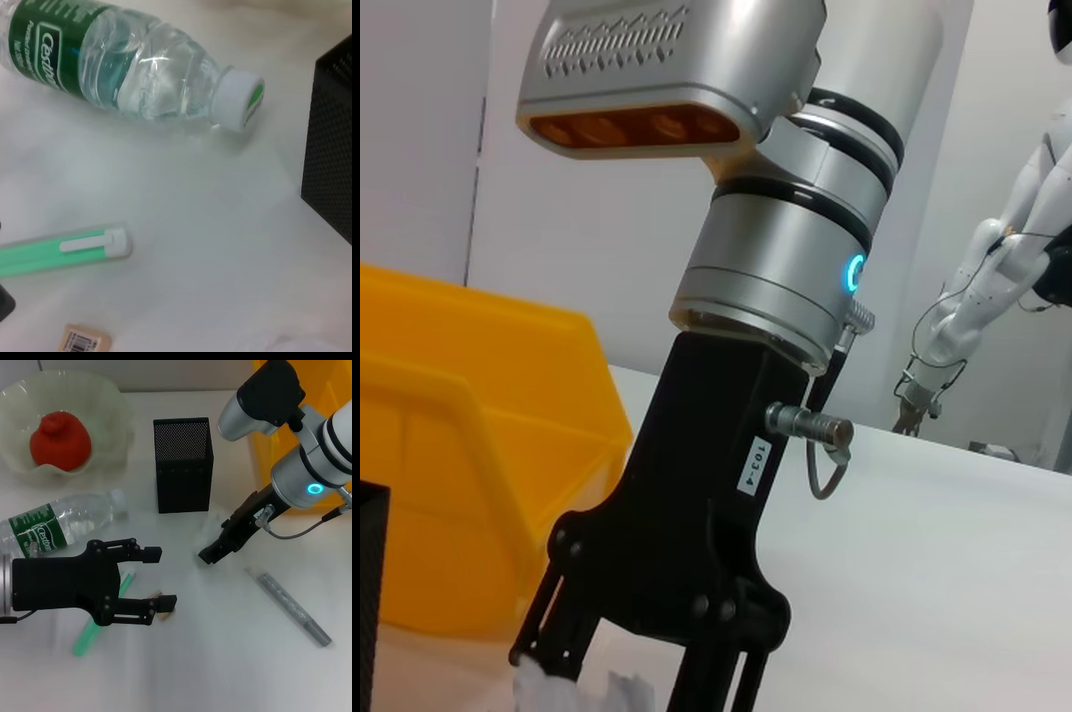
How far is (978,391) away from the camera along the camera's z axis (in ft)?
8.70

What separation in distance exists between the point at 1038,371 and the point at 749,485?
8.159 feet

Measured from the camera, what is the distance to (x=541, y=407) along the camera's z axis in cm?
48.4

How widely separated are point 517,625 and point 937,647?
207 mm

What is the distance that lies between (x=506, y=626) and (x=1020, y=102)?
7.914 ft

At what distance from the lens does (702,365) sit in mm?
300

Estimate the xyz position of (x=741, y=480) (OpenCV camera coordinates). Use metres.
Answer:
(0.008, 0.040, 0.287)

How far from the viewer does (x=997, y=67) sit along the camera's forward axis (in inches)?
97.32

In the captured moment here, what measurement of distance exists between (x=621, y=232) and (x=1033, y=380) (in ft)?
6.71

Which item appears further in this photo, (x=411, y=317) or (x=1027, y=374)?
(x=1027, y=374)

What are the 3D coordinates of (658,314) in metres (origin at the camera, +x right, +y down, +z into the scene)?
(-0.054, -0.039, 0.849)

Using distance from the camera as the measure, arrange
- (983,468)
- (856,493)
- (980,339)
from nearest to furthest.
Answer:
(856,493) < (983,468) < (980,339)

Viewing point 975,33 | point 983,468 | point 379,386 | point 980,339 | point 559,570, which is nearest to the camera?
point 559,570

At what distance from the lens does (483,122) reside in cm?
83.4

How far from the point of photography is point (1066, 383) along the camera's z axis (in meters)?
2.10

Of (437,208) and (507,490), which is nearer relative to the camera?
(507,490)

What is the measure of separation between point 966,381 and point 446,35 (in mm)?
2159

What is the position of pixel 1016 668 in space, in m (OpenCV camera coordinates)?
(0.149, 0.155, 0.452)

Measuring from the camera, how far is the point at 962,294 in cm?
195.5

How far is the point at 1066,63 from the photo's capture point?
1932 millimetres

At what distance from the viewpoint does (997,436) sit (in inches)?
104.80

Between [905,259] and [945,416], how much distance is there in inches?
77.87

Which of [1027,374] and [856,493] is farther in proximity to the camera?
[1027,374]
